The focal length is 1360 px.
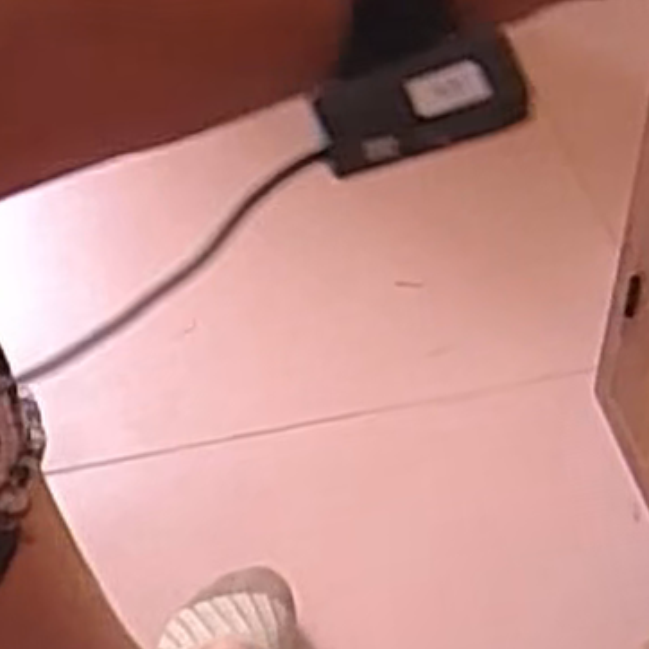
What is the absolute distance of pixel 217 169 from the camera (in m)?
1.205

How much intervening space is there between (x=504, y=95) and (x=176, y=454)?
0.702 metres

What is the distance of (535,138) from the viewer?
126.5 cm

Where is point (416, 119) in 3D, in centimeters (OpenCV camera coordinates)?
(3.0, -6.7, 43.6)

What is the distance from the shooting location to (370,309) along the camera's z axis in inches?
47.83

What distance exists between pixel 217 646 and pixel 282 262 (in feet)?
1.350

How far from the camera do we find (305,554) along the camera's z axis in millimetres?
1057

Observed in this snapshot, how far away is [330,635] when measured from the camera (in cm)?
102.5

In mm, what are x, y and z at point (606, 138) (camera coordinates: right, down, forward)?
(261, -171, 1232)

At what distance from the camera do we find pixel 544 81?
49.93 inches

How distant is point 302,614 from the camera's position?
101.4 centimetres

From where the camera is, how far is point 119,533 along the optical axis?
1.069 metres

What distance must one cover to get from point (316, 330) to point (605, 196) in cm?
28.8

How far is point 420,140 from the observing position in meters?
0.441

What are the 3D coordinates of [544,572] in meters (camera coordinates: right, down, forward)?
(0.166, 0.187, 1.030)
